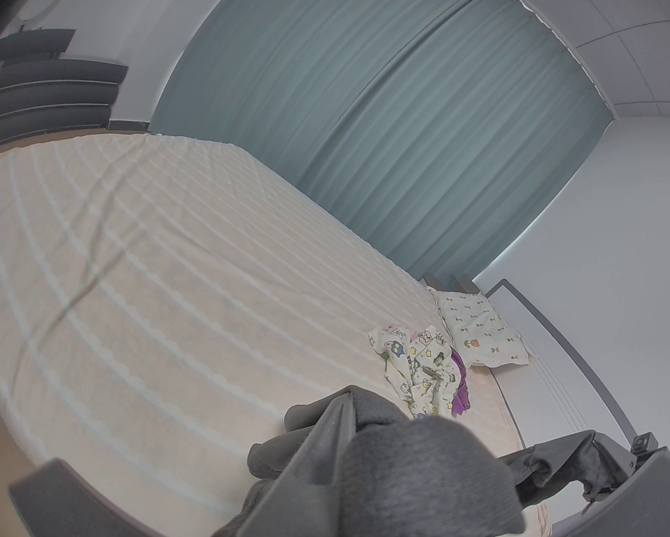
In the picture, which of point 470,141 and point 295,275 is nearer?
point 295,275

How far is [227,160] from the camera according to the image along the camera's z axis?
0.974m

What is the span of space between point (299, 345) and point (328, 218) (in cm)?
94.4

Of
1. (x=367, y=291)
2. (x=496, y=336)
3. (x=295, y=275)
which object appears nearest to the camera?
(x=295, y=275)

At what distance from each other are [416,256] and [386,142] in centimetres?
90.6

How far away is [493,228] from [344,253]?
137.2 cm

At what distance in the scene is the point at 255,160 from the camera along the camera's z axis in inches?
49.41

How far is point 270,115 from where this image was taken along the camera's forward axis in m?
1.479

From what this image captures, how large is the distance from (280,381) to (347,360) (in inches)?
7.23

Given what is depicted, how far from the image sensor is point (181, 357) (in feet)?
0.883

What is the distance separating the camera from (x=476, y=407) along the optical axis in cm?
62.6

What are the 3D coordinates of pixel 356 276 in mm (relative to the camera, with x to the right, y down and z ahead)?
(84, 31, 868)

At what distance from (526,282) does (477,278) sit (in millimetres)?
493

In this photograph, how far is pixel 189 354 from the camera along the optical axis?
0.281m

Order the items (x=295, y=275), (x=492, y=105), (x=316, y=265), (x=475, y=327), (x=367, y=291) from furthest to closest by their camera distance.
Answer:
(x=492, y=105), (x=475, y=327), (x=367, y=291), (x=316, y=265), (x=295, y=275)

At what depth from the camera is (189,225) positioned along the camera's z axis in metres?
0.488

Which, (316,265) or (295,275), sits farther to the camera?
(316,265)

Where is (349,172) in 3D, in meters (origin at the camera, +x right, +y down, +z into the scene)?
(0.097, -0.711, 1.560)

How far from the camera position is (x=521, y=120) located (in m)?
1.120

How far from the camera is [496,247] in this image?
5.113ft

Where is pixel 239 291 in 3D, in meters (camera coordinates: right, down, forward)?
(-0.201, 0.046, 0.440)

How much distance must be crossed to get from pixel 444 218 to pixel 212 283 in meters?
1.641

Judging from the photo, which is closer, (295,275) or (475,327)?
(295,275)
